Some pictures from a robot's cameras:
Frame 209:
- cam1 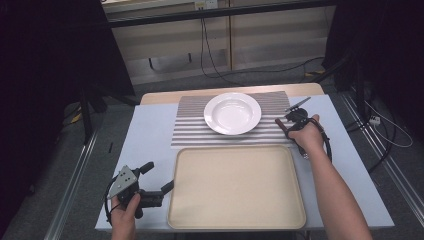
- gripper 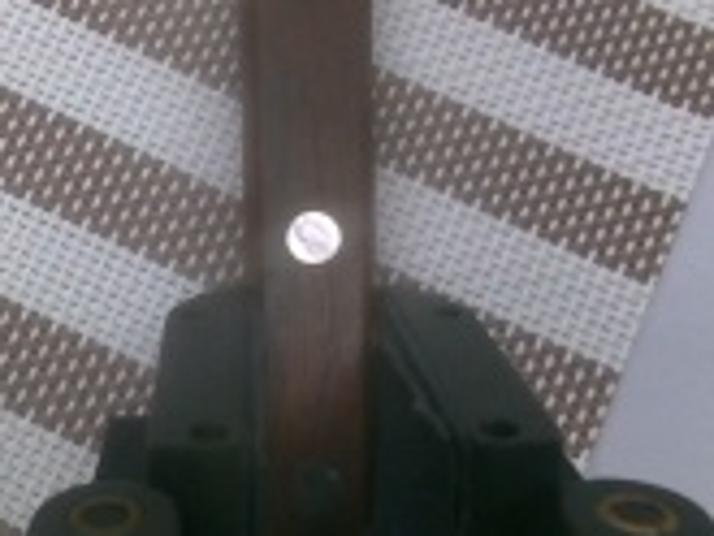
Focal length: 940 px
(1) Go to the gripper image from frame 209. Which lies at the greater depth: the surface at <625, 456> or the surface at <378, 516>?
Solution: surface at <625, 456>
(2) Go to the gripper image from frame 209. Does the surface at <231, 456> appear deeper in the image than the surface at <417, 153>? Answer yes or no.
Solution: no
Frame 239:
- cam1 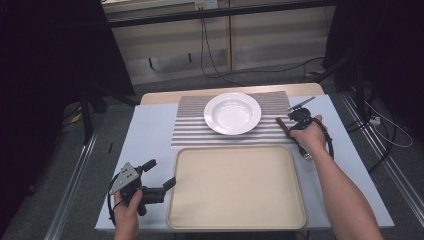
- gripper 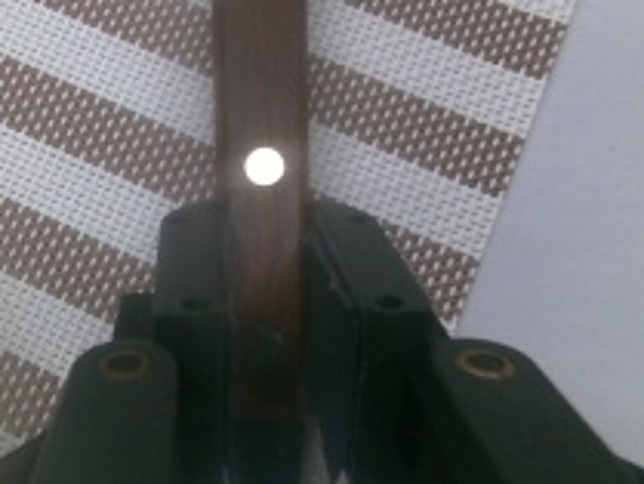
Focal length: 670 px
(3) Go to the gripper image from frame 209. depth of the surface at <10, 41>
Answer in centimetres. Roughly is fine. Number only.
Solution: 11
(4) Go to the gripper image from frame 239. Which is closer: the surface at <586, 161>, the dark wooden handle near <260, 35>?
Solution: dark wooden handle near <260, 35>
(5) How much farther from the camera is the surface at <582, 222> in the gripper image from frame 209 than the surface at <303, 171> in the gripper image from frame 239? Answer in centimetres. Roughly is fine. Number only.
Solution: 3
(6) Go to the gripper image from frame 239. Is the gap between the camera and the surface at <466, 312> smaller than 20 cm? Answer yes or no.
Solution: yes
